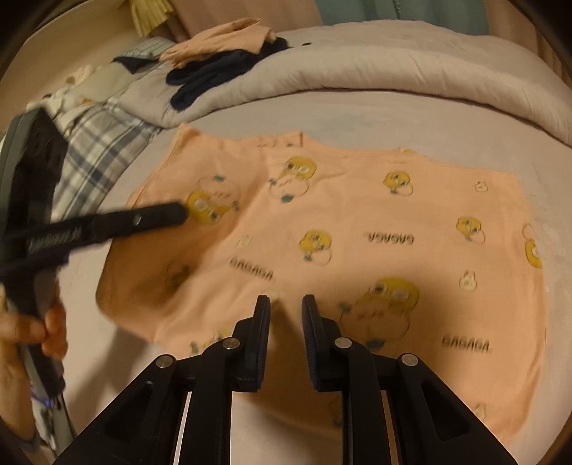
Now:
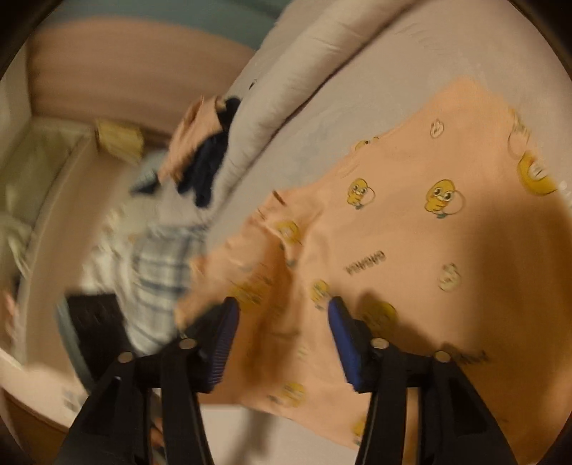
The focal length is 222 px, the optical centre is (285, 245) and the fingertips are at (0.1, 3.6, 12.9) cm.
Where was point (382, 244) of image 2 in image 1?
[411, 231]
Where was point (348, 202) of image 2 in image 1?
[384, 182]
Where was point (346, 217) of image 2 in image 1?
[376, 192]
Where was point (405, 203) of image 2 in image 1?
[439, 214]
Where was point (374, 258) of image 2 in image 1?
[402, 238]
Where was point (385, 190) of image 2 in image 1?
[424, 195]
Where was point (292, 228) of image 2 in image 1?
[311, 170]
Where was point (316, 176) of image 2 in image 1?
[346, 147]
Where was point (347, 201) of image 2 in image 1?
[383, 181]
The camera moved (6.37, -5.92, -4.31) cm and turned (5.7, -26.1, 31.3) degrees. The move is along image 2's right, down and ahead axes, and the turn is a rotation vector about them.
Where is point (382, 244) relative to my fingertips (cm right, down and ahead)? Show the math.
In image 1: (411, 231)
Lens distortion: too large to triangulate
Depth ≈ 11.7 cm
Right of the camera ≈ 5.5 cm
Down from the camera ≈ 0.0 cm
Offset = (right, down, depth) − fingertips = (5.5, 0.0, 11.7) − (0.1, 3.6, 12.9) = (5.4, -3.6, -1.2) cm
Between the fingers? no
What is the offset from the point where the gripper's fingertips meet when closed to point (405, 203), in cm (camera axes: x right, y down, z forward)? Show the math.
In image 1: (439, 214)
Lens distortion: too large to triangulate
Depth ≈ 11.0 cm
Right of the camera ≈ 6.7 cm
Down from the camera ≈ -2.3 cm
Offset = (right, down, depth) − fingertips = (6.7, -2.3, 11.0) − (0.1, 3.6, 12.9) = (6.6, -5.9, -1.9) cm
Between the fingers? no
